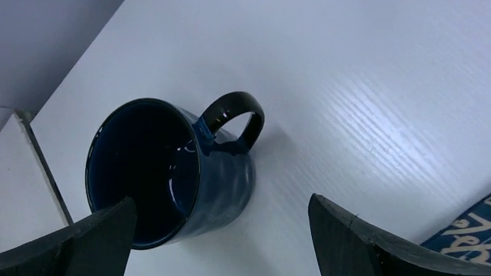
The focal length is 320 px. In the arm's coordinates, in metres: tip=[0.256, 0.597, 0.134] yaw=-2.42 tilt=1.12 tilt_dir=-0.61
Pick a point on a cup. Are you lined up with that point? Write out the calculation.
Cup: at (185, 171)
Spot straight below the gripper: (287, 210)
Gap right in the image ≈ -0.082 m
Gap up in the image ≈ 0.034 m
Image right, in the arm's axes = (cos(yaw), sin(yaw)) = (cos(-2.42), sin(-2.42)) = (-0.751, -0.661)
Image up, in the arm's axes = (-sin(yaw), cos(yaw)) = (0.661, -0.751)
Move = gap right · image right + gap up · image up = -0.082 · (-0.751, -0.661) + 0.034 · (0.661, -0.751) = (0.084, 0.029) m
Goal = tip + move = (0.256, 0.597) + (0.084, 0.029) = (0.340, 0.626) m
Distance to move = √(0.084² + 0.029²) = 0.089 m
Lined up (within 0.02 m)? 0.089 ≥ 0.02, so no
